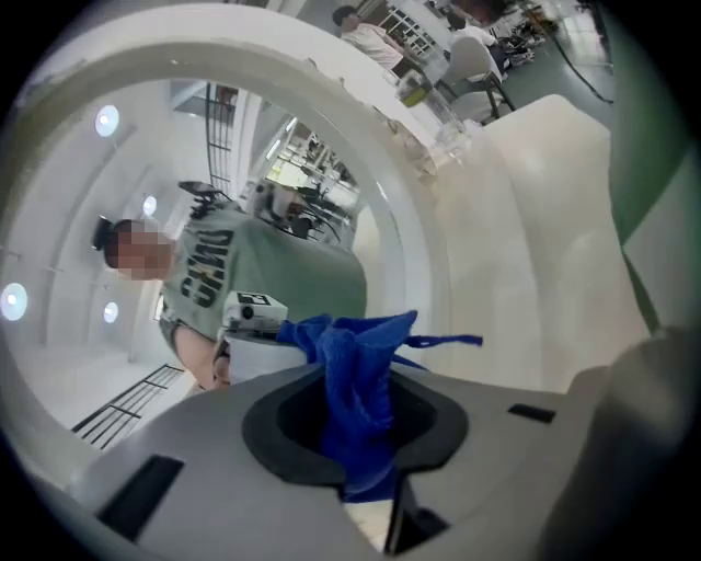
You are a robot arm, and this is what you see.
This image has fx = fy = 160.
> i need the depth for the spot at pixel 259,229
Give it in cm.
About 46.1 centimeters
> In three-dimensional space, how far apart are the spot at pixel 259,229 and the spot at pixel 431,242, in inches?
About 18.8 inches
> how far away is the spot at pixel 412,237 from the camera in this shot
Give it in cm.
About 19.6 centimeters
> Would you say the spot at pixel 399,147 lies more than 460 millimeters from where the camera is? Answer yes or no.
No
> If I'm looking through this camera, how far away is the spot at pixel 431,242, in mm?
About 197 millimeters
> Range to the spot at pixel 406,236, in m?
About 0.199 meters
